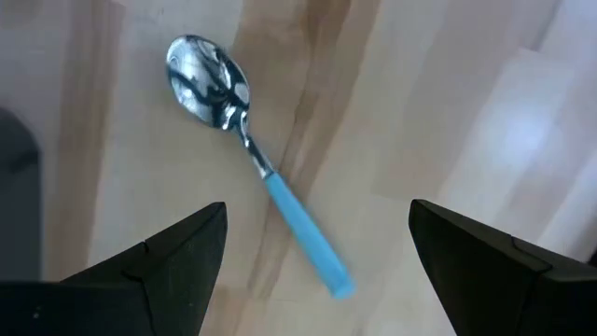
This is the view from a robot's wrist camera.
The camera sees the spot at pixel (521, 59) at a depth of 6.3 in.
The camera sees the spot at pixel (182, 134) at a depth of 5.8 in.
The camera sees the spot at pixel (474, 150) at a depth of 6.9 in.
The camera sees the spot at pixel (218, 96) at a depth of 5.3 in.
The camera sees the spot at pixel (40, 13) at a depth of 4.8 in.
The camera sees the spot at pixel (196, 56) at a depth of 5.0 in.
